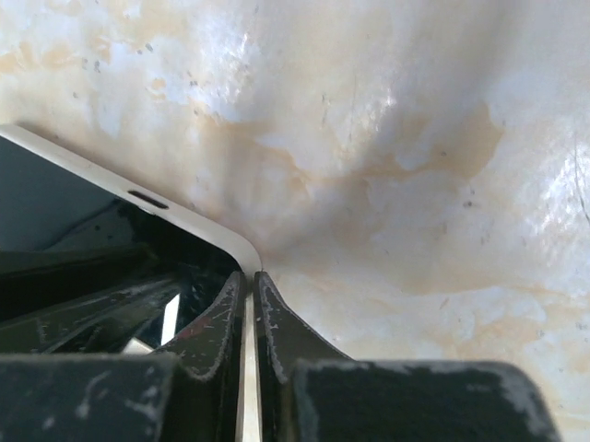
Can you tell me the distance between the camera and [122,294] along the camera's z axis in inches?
5.06

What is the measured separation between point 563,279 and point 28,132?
0.216 m

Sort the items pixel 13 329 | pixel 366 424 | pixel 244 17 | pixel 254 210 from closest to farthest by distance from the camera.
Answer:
pixel 366 424
pixel 13 329
pixel 244 17
pixel 254 210

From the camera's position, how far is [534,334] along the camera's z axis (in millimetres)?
125

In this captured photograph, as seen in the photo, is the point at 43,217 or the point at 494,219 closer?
the point at 494,219

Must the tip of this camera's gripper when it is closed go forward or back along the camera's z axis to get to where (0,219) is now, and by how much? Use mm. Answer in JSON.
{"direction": "forward", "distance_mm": 46}

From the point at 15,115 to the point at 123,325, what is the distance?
0.126m

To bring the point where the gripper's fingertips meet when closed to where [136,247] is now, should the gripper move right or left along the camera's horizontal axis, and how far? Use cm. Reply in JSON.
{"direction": "left", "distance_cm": 4.5}

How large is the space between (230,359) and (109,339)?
3.11 inches

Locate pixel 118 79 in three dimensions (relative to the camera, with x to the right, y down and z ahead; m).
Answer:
(-0.069, -0.055, 0.151)

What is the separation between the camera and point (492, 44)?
0.104m

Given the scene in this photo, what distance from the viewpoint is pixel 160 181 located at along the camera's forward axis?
16.1 centimetres

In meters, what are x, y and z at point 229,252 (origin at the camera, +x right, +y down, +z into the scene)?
(-0.025, 0.012, 0.147)

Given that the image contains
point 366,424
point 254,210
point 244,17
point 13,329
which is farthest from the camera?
point 254,210

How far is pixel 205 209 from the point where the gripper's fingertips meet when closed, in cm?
3.4

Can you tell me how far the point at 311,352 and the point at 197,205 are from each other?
0.096 metres

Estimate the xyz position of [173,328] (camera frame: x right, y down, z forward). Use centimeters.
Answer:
(-5.4, 4.8, 17.4)

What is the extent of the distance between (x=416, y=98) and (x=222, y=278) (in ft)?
0.300

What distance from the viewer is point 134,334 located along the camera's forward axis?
14.2 cm

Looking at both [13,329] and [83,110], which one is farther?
[83,110]

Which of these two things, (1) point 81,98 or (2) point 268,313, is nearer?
(2) point 268,313

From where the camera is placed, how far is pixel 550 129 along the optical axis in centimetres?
10.6

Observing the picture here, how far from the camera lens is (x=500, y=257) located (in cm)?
12.1

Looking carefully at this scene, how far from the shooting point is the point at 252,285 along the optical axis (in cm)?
13.9

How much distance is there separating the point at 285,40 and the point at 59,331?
0.109 m

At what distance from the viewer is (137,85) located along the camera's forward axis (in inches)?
5.84

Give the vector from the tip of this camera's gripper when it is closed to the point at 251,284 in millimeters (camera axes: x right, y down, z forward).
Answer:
(1, 1, -9)
